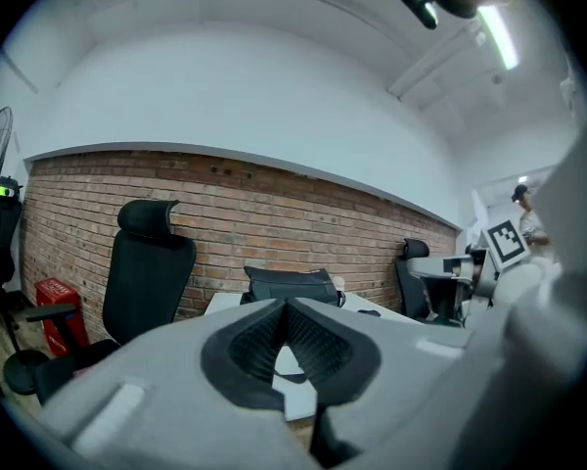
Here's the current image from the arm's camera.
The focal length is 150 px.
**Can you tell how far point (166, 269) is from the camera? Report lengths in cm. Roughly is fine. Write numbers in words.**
forty-one centimetres

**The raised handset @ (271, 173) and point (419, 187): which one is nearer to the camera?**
not in view

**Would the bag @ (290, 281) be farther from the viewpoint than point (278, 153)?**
nope

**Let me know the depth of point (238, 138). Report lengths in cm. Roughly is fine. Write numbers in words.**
fifty-nine centimetres

